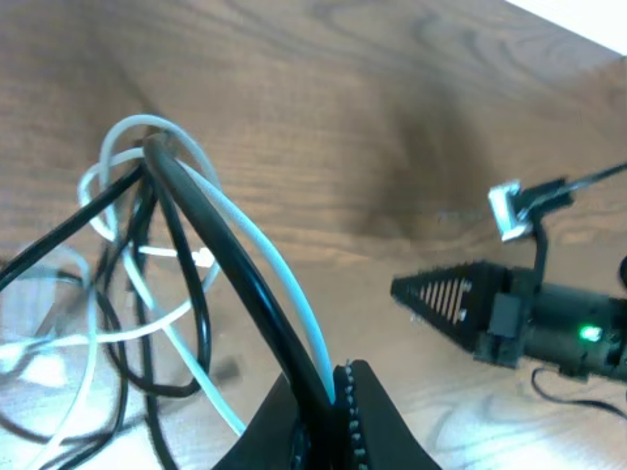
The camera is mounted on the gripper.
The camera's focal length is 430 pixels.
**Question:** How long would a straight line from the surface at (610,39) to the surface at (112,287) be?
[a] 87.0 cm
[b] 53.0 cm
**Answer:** a

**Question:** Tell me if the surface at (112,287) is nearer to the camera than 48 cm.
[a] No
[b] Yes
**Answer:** b

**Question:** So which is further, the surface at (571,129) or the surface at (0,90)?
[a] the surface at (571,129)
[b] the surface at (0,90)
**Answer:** a

